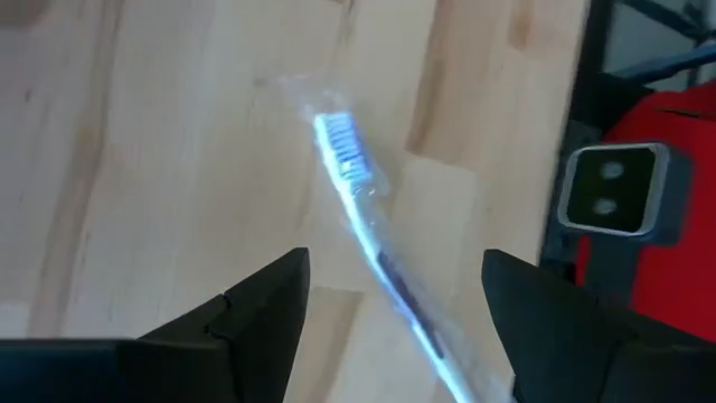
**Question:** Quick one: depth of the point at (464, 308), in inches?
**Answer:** 7.8 inches

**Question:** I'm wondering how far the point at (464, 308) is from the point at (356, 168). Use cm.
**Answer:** 10.4 centimetres

